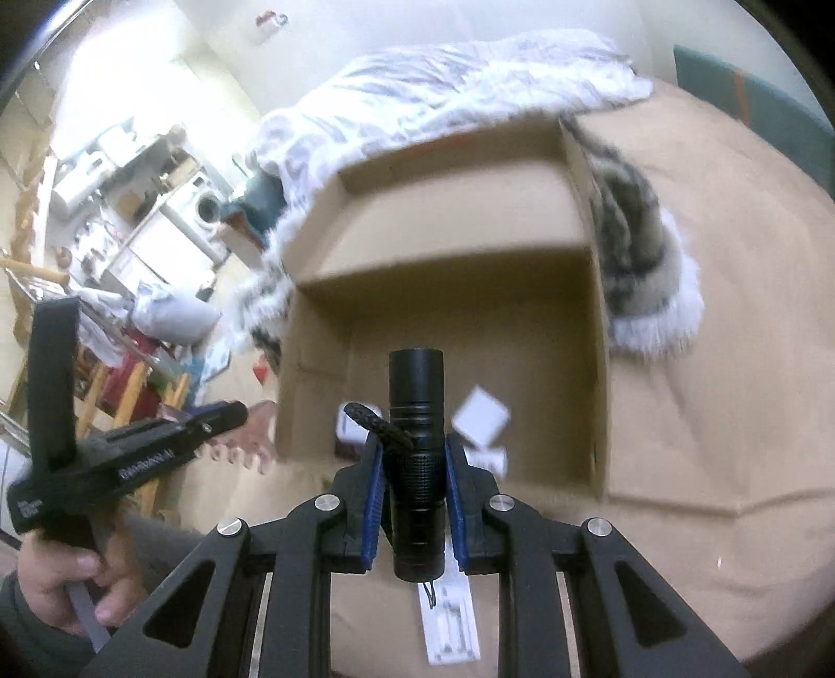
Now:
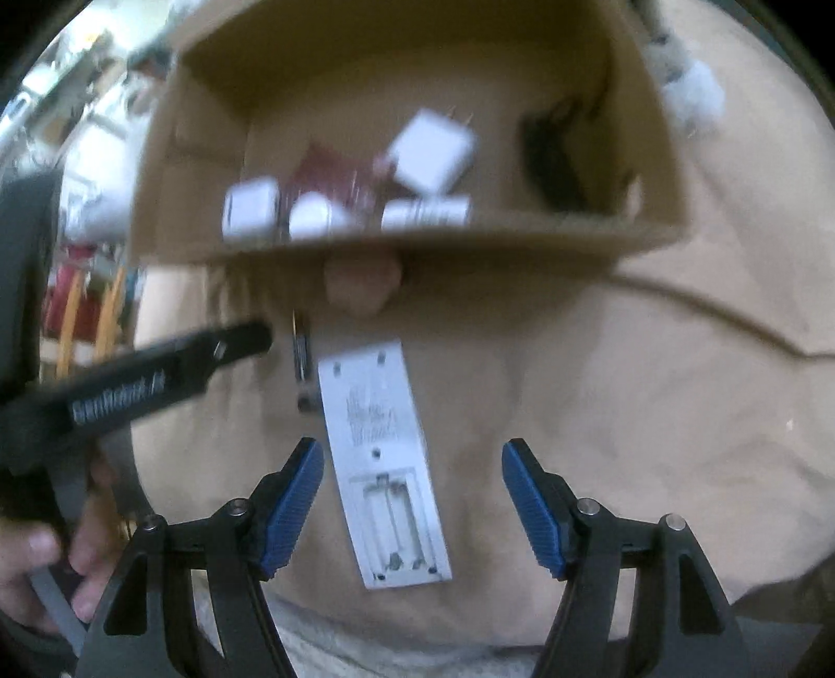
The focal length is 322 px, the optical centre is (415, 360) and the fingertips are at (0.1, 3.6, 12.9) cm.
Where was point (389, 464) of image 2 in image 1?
[450, 597]
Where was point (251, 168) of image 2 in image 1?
[353, 385]
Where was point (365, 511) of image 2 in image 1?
[434, 623]
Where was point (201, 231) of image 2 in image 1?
[320, 441]
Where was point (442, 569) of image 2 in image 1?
[475, 652]
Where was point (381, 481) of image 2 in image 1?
[445, 607]
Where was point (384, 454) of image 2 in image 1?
[448, 592]
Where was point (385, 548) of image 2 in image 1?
[442, 641]
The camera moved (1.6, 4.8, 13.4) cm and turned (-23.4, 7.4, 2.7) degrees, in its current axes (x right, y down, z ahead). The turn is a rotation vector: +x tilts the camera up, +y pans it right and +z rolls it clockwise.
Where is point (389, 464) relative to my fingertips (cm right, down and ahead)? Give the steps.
In image 1: (450, 597)
Lens distortion: too large to triangulate
Depth ≈ 14.2 cm
Right of the camera = (x − centre x) × depth ÷ focal length = (389 − 415) × 14.2 ÷ 322 = -1.1 cm
Down from the camera = (y − centre y) × depth ÷ focal length = (464 − 360) × 14.2 ÷ 322 = 4.6 cm
Offset = (right, down, depth) − fingertips = (-1.1, 4.6, 14.2) − (0.1, 3.6, 12.9) = (-1.2, 1.0, 1.3) cm
Between the fingers? maybe
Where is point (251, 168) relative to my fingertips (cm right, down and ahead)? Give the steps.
In image 1: (353, 385)
Lens distortion: too large to triangulate
Depth ≈ 20.7 cm
Right of the camera ≈ -13.6 cm
Down from the camera ≈ -16.0 cm
Offset = (right, down, depth) − fingertips = (-13.6, -16.0, 20.7) − (0.1, 3.6, 12.9) = (-13.7, -19.6, 7.8) cm
Between the fingers? no
